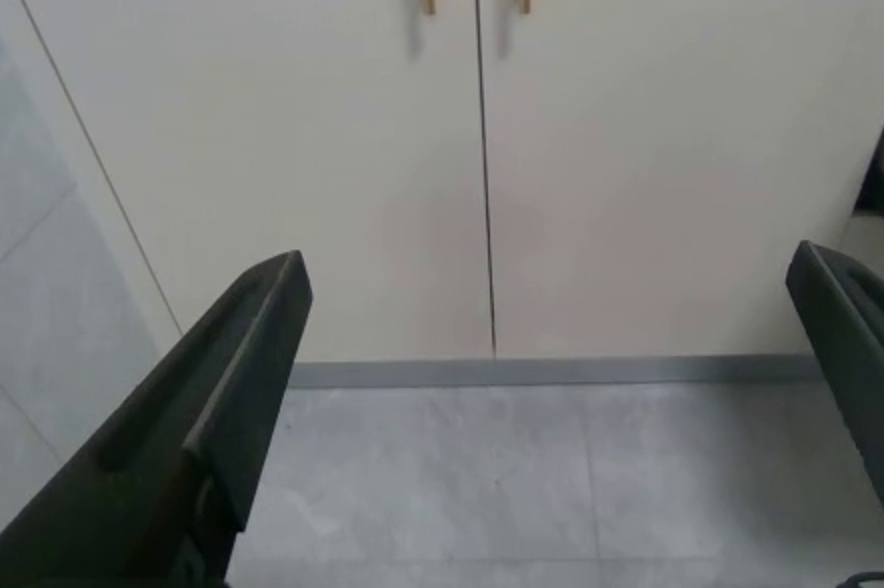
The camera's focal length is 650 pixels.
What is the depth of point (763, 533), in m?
0.831
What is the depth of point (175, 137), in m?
0.663
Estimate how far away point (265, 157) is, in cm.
68.2
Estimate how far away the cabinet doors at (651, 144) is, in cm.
69.5
